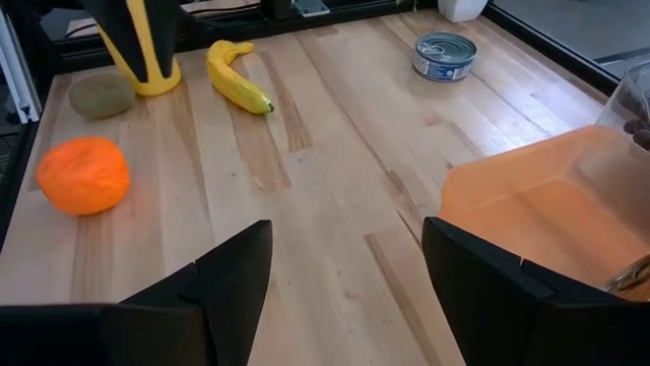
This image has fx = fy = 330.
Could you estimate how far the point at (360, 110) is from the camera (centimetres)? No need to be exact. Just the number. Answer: 43
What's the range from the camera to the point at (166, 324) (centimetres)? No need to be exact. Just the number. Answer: 5
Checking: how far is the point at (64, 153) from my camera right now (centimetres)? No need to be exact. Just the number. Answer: 30
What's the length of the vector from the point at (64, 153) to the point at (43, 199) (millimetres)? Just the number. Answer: 79
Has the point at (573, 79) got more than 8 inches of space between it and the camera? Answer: Yes.
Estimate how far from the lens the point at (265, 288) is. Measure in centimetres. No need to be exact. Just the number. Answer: 10
